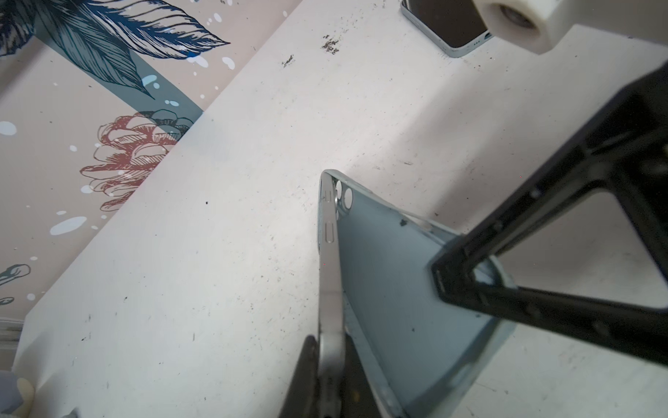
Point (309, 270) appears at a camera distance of 246 mm.
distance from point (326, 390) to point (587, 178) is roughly 92 mm
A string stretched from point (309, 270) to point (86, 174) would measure 557 mm.
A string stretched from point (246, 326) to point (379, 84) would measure 305 mm.
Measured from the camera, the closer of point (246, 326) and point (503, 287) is point (503, 287).
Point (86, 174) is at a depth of 492 mm.
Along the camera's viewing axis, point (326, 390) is 69 mm out.
